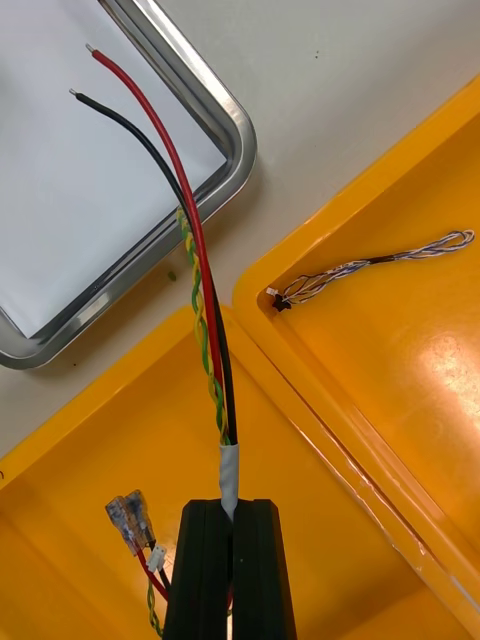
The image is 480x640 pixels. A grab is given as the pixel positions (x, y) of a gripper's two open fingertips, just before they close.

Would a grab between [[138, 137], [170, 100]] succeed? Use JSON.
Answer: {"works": true}

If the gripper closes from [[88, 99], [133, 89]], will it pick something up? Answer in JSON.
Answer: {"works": false, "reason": "finger_hits_object"}

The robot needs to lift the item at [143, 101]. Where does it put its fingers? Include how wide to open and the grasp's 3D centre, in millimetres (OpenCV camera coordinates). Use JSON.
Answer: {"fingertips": [[131, 122], [165, 94]], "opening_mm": 28, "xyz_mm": [-53, -134, 249]}

